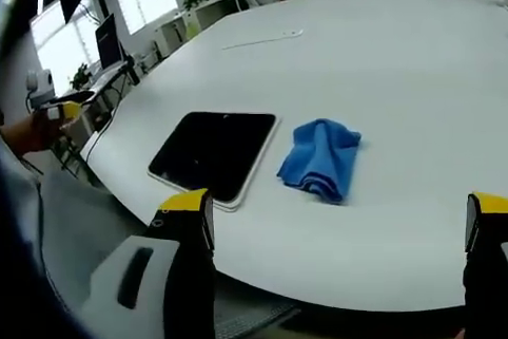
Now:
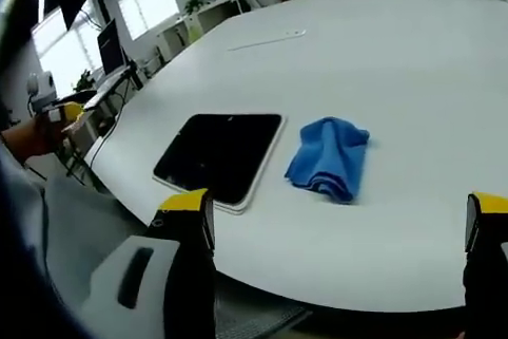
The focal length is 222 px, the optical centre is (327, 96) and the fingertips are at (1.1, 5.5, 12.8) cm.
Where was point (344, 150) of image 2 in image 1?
[335, 152]
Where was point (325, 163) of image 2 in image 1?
[316, 163]
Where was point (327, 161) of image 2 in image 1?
[318, 161]
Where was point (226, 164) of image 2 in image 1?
[220, 162]
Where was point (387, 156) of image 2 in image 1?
[379, 158]
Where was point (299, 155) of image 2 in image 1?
[292, 156]
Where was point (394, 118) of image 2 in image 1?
[387, 121]
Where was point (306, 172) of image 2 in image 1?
[297, 172]
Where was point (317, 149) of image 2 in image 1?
[309, 150]
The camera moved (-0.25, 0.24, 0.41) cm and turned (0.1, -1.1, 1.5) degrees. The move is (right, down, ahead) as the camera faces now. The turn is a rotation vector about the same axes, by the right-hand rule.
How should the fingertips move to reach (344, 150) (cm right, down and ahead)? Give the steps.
In image 1: (335, 152)
Lens distortion: small
Without the rotation = (335, 152) rotated by (-0.1, 1.1, -1.5) degrees = (341, 152)
Shift in x = 341 - 344 = -3 px, too small to triangulate
Depth ≈ 24.4 cm
Right of the camera = (x - centre x) * depth / focal length = (344 - 327) * 24.4 / 222 = 1.9 cm
Down from the camera = (y - centre y) * depth / focal length = (150 - 96) * 24.4 / 222 = 5.9 cm
From the fingertips = (right, down, depth) - fingertips = (1.9, 5.9, 24.4) - (1.1, 5.5, 12.8) = (0.8, 0.4, 11.6) cm
Would closing now pinch that exact spot? no
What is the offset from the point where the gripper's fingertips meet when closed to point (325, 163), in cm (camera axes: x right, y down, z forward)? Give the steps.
In image 1: (316, 163)
Lens distortion: small
Without the rotation = (316, 163) rotated by (-0.1, 1.1, -1.5) degrees = (322, 164)
Shift in x = 322 - 325 = -3 px, too small to triangulate
Depth ≈ 21.5 cm
Right of the camera ≈ -0.3 cm
Down from the camera ≈ 6.6 cm
From the fingertips = (right, down, depth) - fingertips = (-0.3, 6.6, 21.5) - (1.1, 5.5, 12.8) = (-1.4, 1.1, 8.7) cm
Would closing now pinch that exact spot? no
